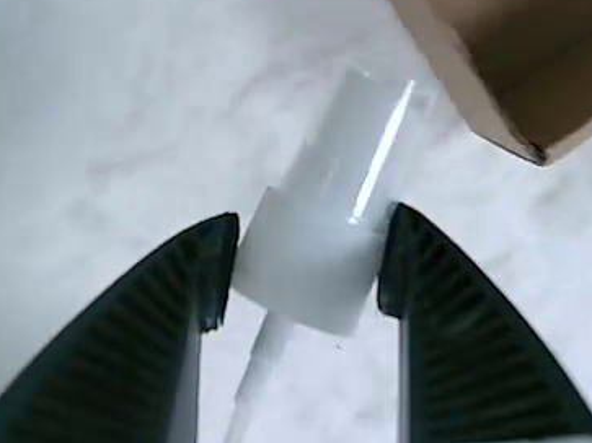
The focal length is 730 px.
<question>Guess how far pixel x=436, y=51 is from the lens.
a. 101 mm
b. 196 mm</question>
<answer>b</answer>
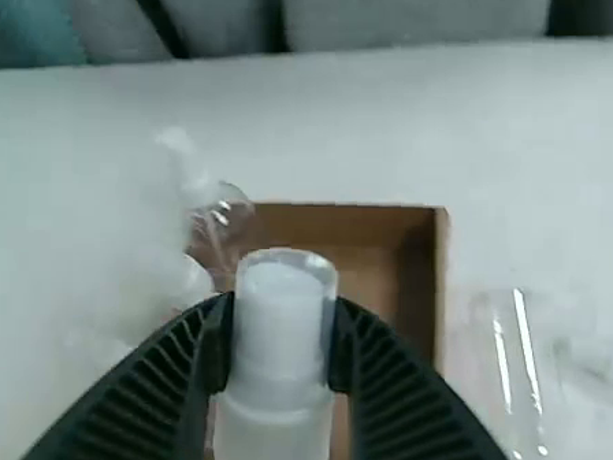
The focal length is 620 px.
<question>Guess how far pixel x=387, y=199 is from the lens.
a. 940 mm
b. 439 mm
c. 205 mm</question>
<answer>b</answer>
